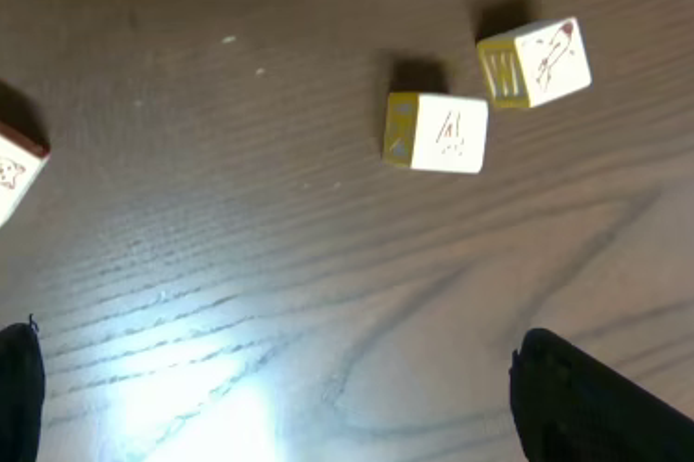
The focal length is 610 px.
Q: How big is the gap between the gripper tips and the cat block located at <531, 58>? No need to be exact.
A: 191 mm
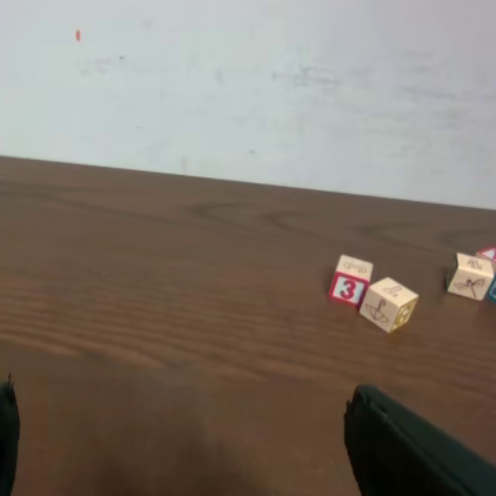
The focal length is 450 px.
Q: How big is the gap between the gripper tips and the number-four block located at <350, 283>? No need to be exact.
A: 327 mm
